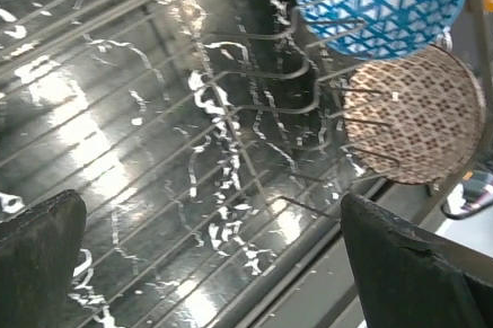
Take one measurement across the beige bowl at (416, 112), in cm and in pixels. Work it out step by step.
Actual size ≈ 11.4 cm
Opposite edges: (347, 136), (484, 101)
Size in the image = √((484 - 347)² + (136 - 101)²) = 141 px
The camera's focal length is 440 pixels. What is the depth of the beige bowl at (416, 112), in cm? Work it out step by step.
Depth = focal length × actual size / size in the image = 440 × 11.4 / 141 = 35.6 cm
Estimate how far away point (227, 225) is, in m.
0.379
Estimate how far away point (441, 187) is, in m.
0.553
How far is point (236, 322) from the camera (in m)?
0.407
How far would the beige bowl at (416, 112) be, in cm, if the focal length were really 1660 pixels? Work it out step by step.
Depth = focal length × actual size / size in the image = 1660 × 11.4 / 141 = 134.2 cm
